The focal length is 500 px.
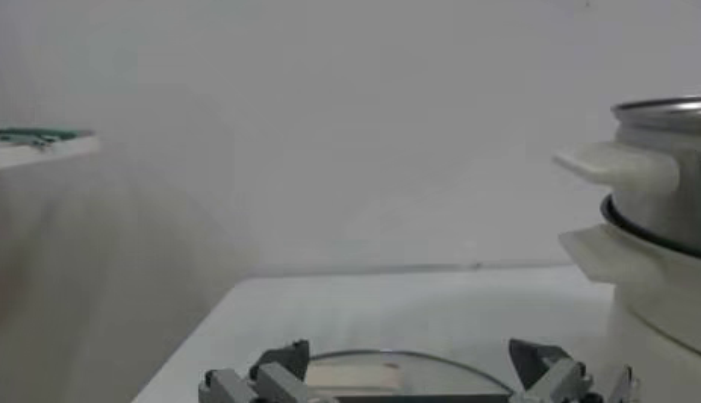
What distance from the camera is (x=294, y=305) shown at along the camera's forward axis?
0.592 meters

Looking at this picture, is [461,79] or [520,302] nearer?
[520,302]

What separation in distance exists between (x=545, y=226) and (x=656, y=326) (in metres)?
0.367

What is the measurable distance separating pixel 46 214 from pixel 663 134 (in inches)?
29.83

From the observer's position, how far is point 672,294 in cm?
26.6

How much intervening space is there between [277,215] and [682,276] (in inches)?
20.03

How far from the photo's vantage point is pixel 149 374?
0.767m

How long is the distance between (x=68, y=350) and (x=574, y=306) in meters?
0.730

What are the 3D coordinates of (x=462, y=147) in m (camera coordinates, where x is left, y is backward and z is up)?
(-0.144, -0.631, 0.068)

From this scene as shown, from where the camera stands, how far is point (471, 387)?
1.277 feet

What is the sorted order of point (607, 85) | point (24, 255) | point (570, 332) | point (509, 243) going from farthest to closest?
point (24, 255)
point (509, 243)
point (607, 85)
point (570, 332)

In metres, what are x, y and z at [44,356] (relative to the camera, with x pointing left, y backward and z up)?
(0.471, -0.782, -0.240)

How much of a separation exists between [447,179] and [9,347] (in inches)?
28.08

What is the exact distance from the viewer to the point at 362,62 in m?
0.623

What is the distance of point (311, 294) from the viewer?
2.031 ft

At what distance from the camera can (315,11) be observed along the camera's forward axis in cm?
61.6

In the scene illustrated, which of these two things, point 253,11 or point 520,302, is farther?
point 253,11

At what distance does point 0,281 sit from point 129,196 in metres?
0.254

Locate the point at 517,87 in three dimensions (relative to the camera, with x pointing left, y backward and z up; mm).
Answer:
(-205, -606, 140)

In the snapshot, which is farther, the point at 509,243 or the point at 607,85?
the point at 509,243

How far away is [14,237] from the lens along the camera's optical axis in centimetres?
73.9

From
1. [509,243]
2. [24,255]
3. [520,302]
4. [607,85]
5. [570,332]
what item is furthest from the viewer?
[24,255]

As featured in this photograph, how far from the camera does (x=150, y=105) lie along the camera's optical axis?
669 millimetres
